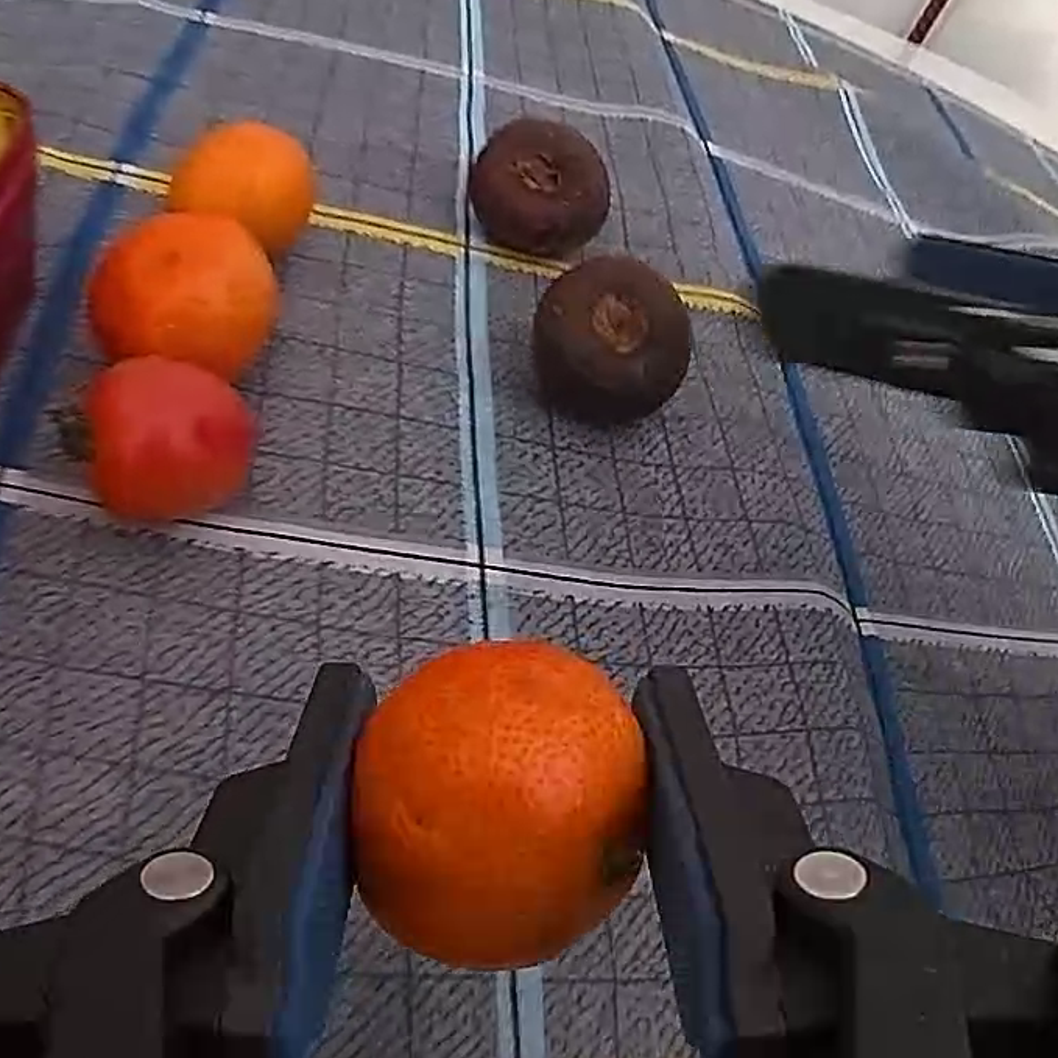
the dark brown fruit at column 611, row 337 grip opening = 3.9 centimetres
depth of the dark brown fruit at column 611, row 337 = 22.7 centimetres
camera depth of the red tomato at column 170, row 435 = 16.7 centimetres
